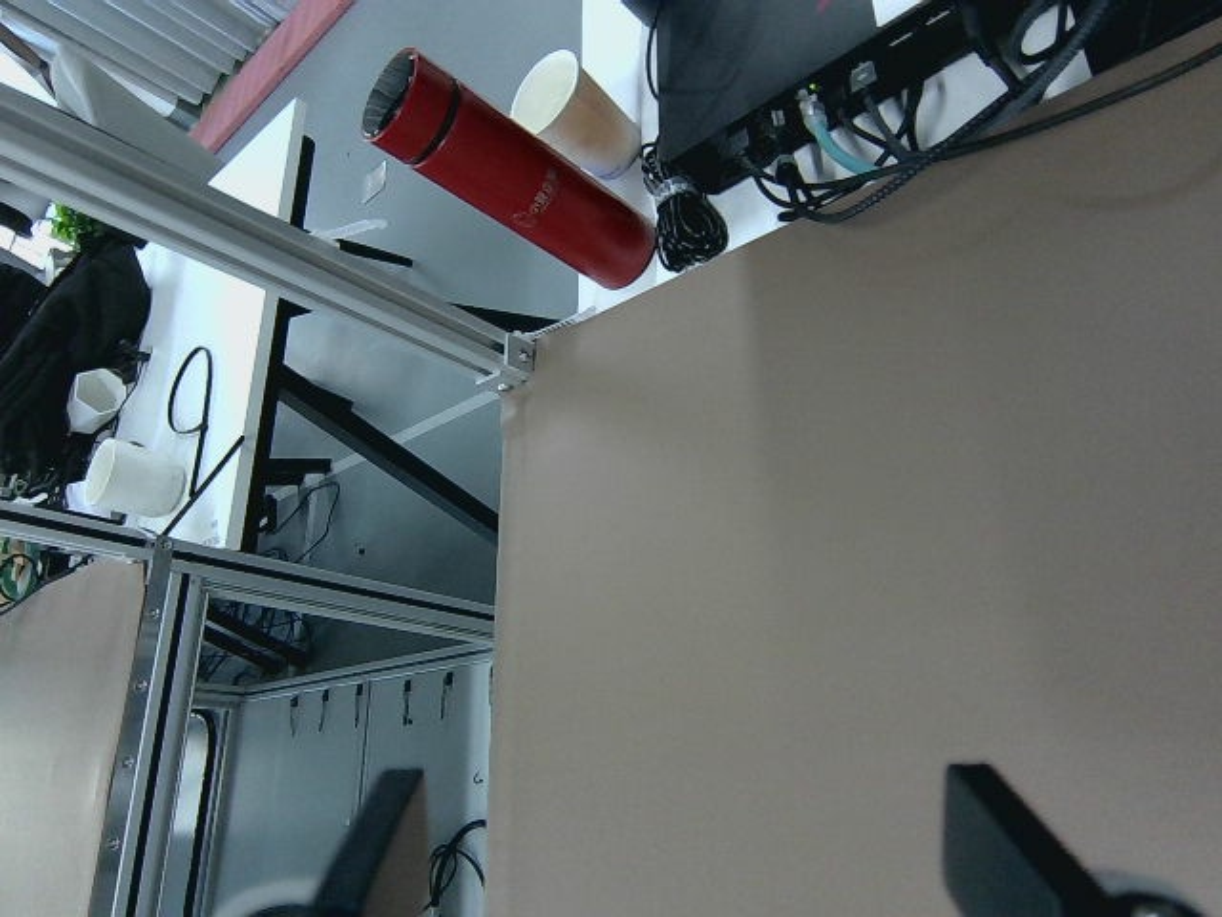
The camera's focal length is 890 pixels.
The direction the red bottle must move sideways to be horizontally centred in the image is right.
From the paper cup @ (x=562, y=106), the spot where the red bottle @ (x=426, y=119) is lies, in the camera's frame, 0.080 meters left, 0.053 meters down and 0.112 meters back.
